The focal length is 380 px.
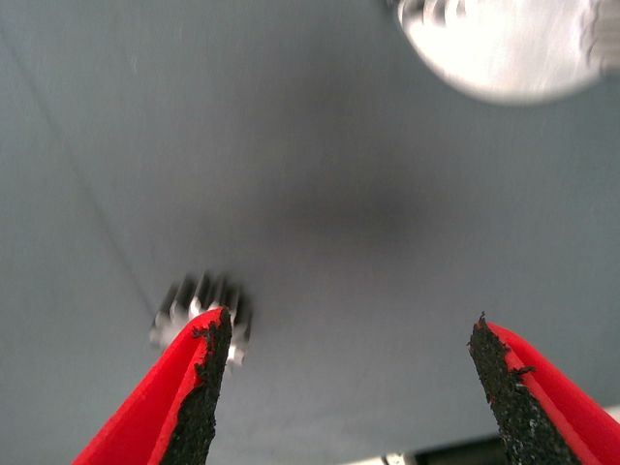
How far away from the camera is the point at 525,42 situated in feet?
0.55

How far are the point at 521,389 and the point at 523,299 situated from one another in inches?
7.41

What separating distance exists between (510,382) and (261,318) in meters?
0.17

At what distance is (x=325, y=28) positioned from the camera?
163mm

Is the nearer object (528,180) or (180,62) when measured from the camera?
(180,62)

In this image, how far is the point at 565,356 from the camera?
0.27 meters

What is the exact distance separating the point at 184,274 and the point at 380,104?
0.456ft

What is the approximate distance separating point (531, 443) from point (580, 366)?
257 millimetres

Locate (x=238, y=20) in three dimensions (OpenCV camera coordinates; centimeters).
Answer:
(-3.3, -9.2, 15.9)

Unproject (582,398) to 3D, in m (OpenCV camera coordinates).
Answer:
(0.049, 0.030, 0.069)

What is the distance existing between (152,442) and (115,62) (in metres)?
0.16

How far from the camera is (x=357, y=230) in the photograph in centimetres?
20.9

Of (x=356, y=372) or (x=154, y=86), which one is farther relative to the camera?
(x=356, y=372)

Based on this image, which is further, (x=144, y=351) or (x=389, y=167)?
(x=144, y=351)

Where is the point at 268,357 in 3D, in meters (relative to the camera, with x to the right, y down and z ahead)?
(-0.031, 0.079, 0.248)

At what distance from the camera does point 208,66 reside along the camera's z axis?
16.6 cm

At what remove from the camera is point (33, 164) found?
179 millimetres

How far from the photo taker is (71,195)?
18.7 cm

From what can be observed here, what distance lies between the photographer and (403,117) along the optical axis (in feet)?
0.60

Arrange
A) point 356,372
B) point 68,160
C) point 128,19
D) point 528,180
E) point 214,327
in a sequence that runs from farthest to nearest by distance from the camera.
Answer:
point 356,372
point 528,180
point 68,160
point 128,19
point 214,327

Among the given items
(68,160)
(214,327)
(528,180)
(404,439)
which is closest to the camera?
(214,327)

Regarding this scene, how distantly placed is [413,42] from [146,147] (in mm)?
133

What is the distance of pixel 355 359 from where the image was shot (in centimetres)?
25.4
